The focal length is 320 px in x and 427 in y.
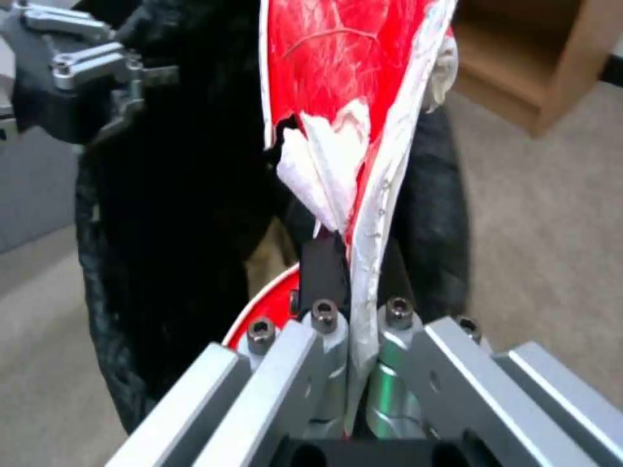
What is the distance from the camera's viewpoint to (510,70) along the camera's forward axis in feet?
2.54

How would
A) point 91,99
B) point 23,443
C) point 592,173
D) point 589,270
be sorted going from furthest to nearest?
point 592,173, point 589,270, point 23,443, point 91,99

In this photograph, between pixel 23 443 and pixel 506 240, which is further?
pixel 506 240

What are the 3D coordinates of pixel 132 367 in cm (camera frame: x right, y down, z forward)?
(-12.5, 6.9, 21.9)

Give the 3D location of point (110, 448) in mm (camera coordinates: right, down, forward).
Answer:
(-274, 217, 428)

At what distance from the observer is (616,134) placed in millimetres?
726

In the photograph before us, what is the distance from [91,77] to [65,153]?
0.51 meters

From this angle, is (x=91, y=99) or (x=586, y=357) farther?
(x=586, y=357)

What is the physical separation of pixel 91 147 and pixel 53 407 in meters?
0.41

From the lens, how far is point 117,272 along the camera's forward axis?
23.7cm

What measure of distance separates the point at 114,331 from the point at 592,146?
3.082ft

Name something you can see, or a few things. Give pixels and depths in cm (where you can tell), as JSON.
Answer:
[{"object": "packet", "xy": [337, 85]}, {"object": "black bag", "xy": [175, 213], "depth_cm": 28.9}]

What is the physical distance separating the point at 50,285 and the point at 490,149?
93.2 centimetres

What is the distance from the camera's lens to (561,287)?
1.716ft

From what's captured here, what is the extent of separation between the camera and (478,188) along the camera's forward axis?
66.0cm

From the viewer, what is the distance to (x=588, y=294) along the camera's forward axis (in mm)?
513

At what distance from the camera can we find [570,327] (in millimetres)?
485

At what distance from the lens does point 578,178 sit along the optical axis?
65.9cm
